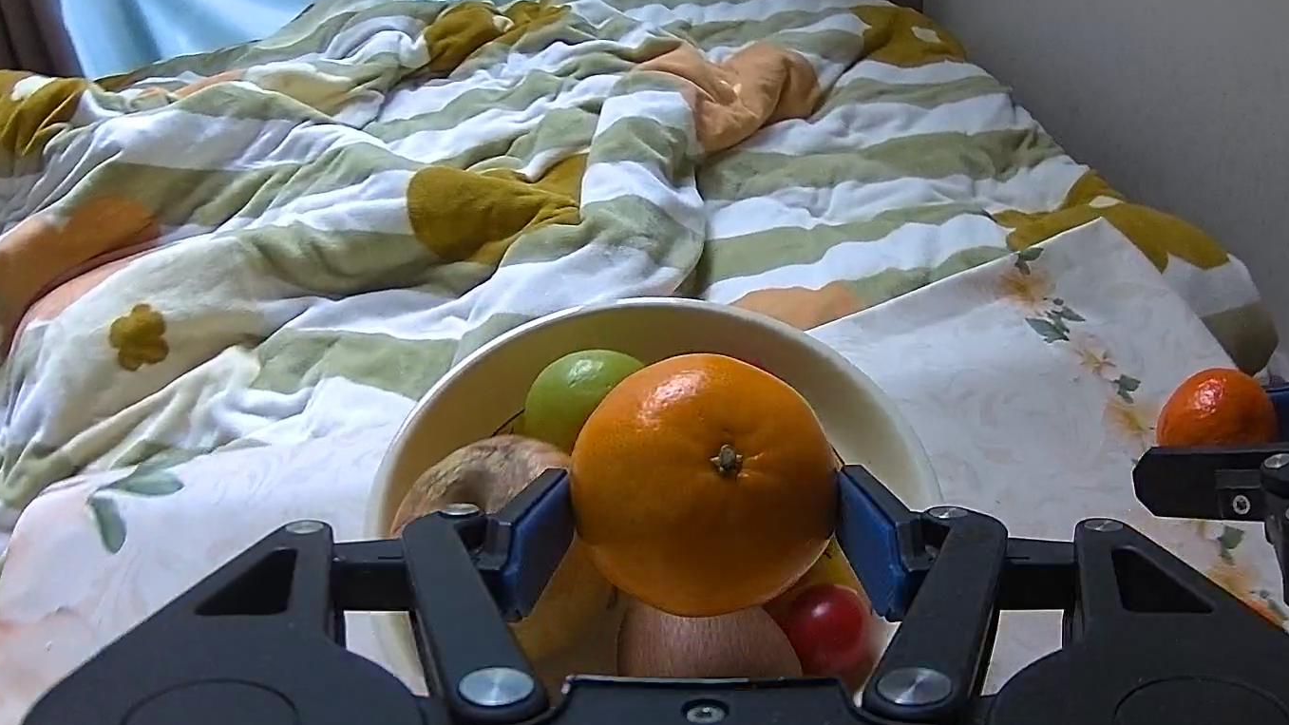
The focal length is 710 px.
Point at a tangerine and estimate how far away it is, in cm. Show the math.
Location: (702, 479)
Opposite edges: (586, 544), (821, 427)
Size in pixels = sqrt((821 - 586)^2 + (544 - 427)^2) = 263 px
Real size ≈ 5.0 cm
Depth = focal length * real size / size in pixels = 710 * 5.0 / 263 = 13.5 cm
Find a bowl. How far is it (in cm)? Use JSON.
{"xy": [480, 393], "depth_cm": 26.4}
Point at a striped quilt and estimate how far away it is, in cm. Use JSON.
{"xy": [254, 243], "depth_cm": 56.0}
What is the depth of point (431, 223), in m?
0.60
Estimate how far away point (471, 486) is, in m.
0.20
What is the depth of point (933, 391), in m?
0.31
